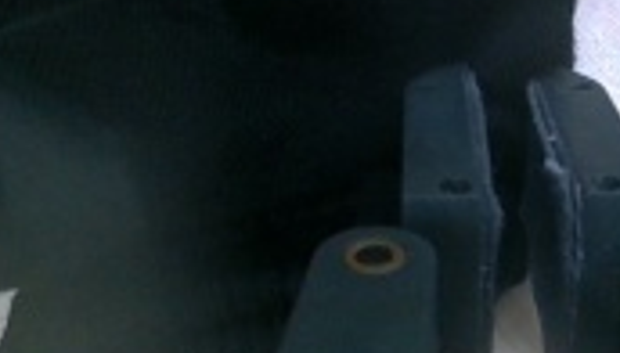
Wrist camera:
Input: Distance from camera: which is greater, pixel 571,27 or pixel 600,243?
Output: pixel 571,27
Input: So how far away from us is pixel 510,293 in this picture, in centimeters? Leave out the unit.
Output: 11.1
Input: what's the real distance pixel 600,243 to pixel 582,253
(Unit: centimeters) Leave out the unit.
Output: 0.2
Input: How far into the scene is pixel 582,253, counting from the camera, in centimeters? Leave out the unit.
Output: 6.4
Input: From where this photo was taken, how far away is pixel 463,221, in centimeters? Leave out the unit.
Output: 6.7
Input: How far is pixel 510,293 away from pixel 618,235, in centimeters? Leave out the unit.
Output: 4.8
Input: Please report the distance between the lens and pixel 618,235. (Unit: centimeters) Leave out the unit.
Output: 6.4
